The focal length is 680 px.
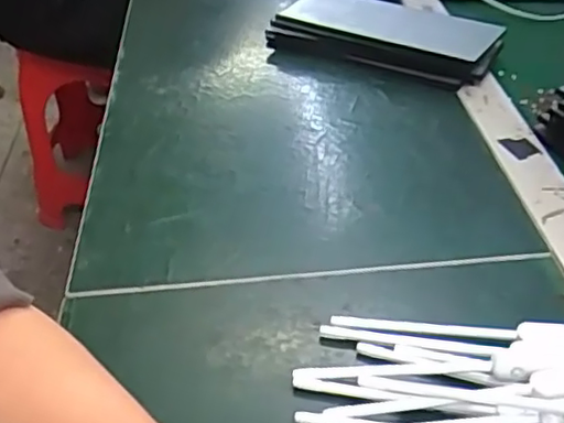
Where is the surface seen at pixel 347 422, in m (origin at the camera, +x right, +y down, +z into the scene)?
(0.032, 0.101, 0.322)

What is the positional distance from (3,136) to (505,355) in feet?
5.75

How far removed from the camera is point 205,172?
49.9 cm

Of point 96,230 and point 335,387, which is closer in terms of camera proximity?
point 335,387

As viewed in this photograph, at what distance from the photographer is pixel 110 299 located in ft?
1.32

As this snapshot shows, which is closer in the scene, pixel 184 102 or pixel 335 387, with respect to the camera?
pixel 335 387

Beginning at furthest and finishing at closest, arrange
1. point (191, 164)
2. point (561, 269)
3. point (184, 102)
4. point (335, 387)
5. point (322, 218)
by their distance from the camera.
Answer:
point (184, 102), point (191, 164), point (322, 218), point (561, 269), point (335, 387)

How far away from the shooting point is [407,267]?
0.42 meters

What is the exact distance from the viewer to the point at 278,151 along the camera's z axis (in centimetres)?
51.8

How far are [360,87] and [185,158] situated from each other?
173 mm

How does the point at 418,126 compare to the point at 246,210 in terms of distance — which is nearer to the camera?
the point at 246,210

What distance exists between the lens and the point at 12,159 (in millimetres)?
1846

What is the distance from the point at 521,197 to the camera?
1.512ft

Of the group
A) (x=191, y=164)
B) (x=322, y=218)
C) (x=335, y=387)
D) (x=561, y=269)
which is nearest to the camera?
(x=335, y=387)

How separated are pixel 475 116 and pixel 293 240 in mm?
215

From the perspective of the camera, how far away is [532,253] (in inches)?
16.54

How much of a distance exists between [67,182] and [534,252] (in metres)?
1.26

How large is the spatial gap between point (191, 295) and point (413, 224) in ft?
0.51

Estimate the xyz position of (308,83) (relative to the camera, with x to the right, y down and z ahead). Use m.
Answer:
(0.025, -0.114, 0.607)

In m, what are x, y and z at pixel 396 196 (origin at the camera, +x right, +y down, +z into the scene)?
(0.081, -0.010, 0.475)

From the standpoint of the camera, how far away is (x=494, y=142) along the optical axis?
511 mm

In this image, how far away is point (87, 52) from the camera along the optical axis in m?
1.24

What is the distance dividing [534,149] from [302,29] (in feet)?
0.81
